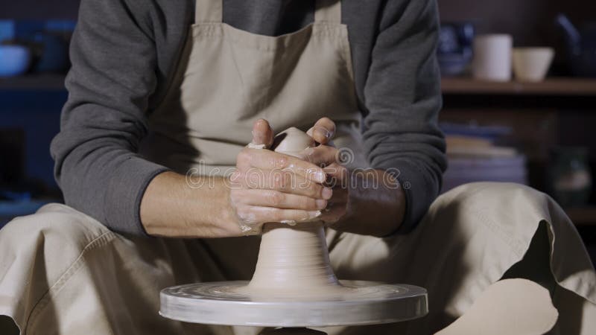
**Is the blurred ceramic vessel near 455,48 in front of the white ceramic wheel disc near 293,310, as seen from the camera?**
Nope

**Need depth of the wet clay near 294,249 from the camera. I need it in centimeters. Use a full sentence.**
The camera sees the wet clay near 294,249 at a depth of 152 centimetres.

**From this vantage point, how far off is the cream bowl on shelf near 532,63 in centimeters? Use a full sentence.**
From the lens, the cream bowl on shelf near 532,63 is about 287 centimetres away.

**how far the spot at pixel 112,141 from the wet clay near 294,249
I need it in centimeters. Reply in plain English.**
Straight-line distance, the spot at pixel 112,141 to the wet clay near 294,249: 34 centimetres.

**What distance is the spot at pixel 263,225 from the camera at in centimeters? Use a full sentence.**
The scene depth at the spot at pixel 263,225 is 153 centimetres.

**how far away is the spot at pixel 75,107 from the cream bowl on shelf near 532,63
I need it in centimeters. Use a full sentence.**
The straight-line distance between the cream bowl on shelf near 532,63 and the spot at pixel 75,107 is 137 centimetres.

